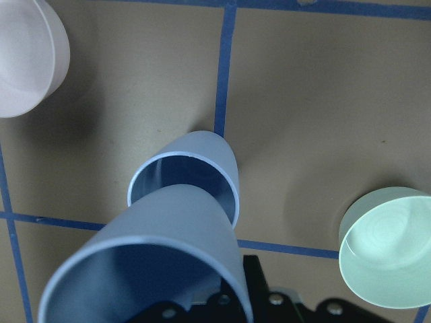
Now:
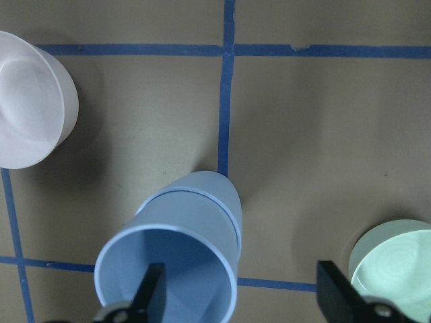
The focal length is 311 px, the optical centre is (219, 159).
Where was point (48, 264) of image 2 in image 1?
[37, 219]
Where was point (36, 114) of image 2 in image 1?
[25, 62]
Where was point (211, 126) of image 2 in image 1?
[209, 82]
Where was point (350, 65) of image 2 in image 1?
[357, 24]
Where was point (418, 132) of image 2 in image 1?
[420, 98]
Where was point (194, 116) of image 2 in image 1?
[191, 72]
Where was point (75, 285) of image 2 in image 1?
[65, 241]
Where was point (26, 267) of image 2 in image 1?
[15, 222]
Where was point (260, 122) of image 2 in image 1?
[260, 81]
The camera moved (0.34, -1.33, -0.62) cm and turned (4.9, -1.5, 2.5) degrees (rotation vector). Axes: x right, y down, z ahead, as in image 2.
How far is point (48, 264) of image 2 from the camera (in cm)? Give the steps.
Match in image 1: (37, 219)
Lens distortion: small
Corrected for the turn = (37, 219) rotated by (-4.9, 1.5, -2.5) degrees = (47, 254)
Disparity in y = 254 − 264 = -10 px
Pixels from centre = 254 − 159 = 95 px
Depth = (focal length × move down − pixels from centre × move ahead) / disparity = (311 × (-1.33) − 95 × (-0.62)) / (-10) = (-413.63 − (-58.9)) / (-10) = -354.73 / (-10) = 35.5 cm
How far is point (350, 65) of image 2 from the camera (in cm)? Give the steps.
Match in image 1: (357, 24)
Lens distortion: small
Corrected for the turn = (357, 24) rotated by (-4.9, 1.5, -2.5) degrees = (357, 47)
Disparity in y = 47 − 65 = -18 px
Pixels from centre = 47 − 159 = -112 px
Depth = (focal length × move down − pixels from centre × move ahead) / disparity = (311 × (-1.33) − (-112) × (-0.62)) / (-18) = (-413.63 − 69.44) / (-18) = -483.07 / (-18) = 26.8 cm
